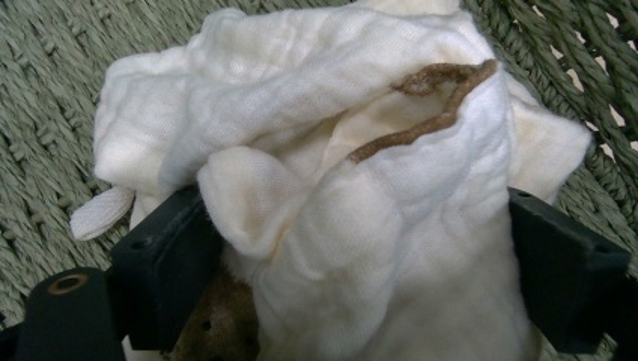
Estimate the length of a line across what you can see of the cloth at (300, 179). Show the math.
True span: about 12.2 cm
Edges: (106, 179), (565, 179)
Span in the image = 565 - 106 = 459 px
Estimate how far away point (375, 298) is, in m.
0.067
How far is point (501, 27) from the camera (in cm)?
10.9
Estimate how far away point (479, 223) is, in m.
0.079
